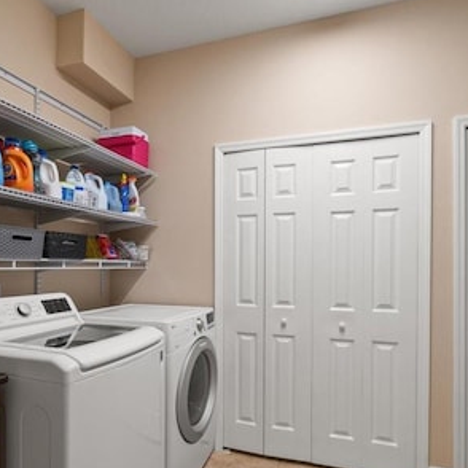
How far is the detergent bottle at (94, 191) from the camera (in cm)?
226.4
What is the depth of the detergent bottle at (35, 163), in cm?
185.4
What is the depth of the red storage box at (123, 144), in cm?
259.8
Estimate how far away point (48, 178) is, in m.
1.879
